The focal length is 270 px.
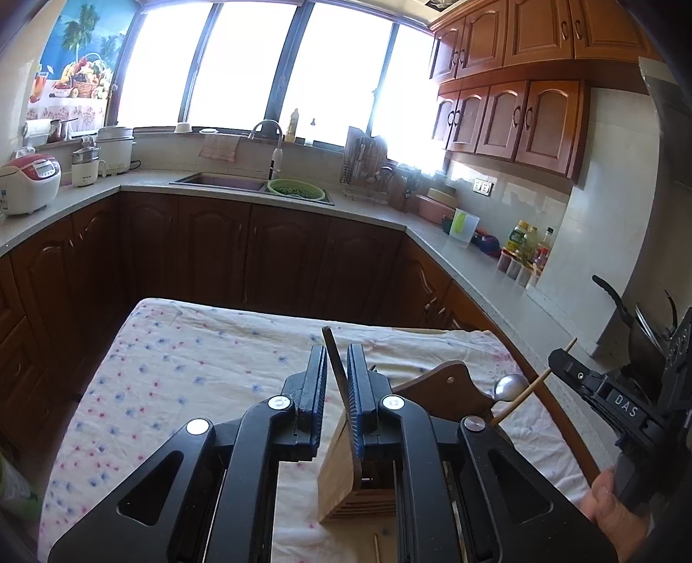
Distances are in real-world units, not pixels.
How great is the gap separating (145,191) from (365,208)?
1.10 meters

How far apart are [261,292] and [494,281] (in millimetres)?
1038

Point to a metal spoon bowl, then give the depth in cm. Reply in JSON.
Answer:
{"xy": [510, 386], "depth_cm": 19.5}

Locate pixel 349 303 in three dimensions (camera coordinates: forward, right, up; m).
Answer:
(1.382, 0.084, -0.100)

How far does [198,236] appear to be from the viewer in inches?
43.85

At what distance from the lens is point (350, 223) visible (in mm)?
1182

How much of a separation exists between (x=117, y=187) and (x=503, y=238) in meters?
1.96

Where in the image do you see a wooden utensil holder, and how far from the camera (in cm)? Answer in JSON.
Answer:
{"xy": [346, 477], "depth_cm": 14.8}

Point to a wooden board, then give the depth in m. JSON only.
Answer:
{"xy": [450, 390], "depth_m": 0.182}

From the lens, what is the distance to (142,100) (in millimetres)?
1232

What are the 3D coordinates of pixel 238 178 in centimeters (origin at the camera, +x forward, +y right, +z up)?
(141.2, -55.3, 62.1)

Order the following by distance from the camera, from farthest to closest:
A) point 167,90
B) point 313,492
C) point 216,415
point 167,90, point 216,415, point 313,492

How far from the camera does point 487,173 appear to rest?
1357 millimetres

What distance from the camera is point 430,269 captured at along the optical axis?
3.165ft

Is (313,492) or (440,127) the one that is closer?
(313,492)

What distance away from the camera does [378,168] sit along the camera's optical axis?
140.0 centimetres

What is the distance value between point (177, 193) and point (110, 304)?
681 millimetres

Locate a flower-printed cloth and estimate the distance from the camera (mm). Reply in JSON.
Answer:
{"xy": [195, 373], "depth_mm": 318}

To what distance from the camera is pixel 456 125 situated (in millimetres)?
1230

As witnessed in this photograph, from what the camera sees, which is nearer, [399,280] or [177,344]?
[177,344]

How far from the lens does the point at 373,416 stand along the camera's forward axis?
0.236 feet

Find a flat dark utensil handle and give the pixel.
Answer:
[335, 360]
